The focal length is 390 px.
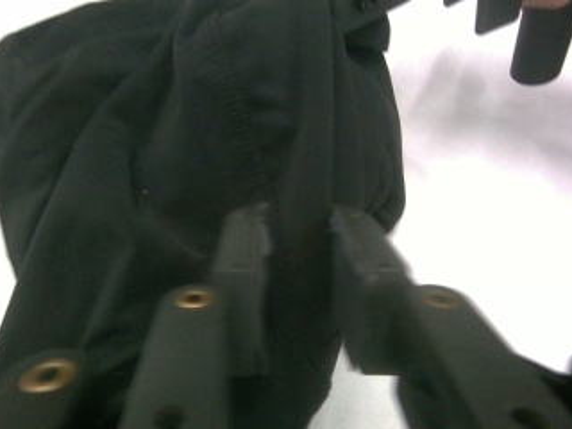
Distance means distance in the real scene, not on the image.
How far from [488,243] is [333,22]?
0.130 metres

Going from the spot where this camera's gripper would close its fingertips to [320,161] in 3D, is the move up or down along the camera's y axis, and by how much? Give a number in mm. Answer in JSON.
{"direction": "up", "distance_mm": 23}

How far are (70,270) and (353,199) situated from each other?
87 mm

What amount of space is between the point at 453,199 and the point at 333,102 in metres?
0.111

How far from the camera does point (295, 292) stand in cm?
10.0

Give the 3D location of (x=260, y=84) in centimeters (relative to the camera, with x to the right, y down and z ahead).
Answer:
(-0.8, -4.1, 12.3)

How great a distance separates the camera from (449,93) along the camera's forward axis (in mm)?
258

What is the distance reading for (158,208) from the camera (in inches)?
4.44

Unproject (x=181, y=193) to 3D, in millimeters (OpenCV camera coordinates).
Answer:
(-32, -6, 115)

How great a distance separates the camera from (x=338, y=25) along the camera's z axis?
15.4 cm

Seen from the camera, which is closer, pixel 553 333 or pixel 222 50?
pixel 222 50

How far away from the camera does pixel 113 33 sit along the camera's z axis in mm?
156

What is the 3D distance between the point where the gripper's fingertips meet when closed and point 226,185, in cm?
2.5

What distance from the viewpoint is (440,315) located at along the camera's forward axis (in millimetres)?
65

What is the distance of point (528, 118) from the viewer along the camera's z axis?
10.27 inches

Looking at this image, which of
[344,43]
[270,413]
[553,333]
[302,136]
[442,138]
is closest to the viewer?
[270,413]

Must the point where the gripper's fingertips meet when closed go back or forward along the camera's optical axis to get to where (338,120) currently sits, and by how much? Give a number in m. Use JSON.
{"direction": "forward", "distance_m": 0.022}

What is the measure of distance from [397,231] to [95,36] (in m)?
0.159

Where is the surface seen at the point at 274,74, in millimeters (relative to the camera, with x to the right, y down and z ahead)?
(-4, -46, 126)

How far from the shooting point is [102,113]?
0.413 ft

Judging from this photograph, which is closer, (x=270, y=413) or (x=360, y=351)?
(x=360, y=351)

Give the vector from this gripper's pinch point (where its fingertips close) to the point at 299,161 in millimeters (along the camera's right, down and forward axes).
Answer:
(3, -23, 2)

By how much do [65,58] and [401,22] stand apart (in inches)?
9.44

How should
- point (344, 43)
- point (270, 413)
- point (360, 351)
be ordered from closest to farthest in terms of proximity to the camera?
point (360, 351) < point (270, 413) < point (344, 43)

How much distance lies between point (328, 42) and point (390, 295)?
0.330 ft

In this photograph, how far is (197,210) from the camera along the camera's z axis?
0.115m
